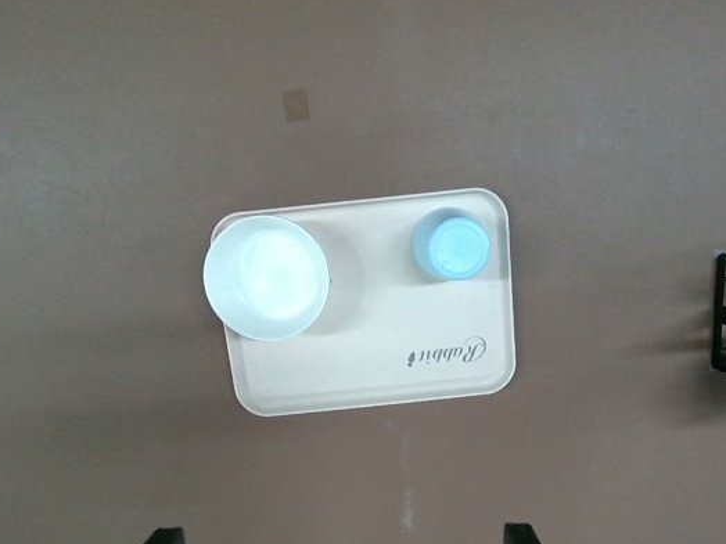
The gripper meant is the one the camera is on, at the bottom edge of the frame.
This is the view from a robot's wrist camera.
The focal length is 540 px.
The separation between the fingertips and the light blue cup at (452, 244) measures 351 mm.
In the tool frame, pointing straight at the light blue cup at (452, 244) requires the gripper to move up.
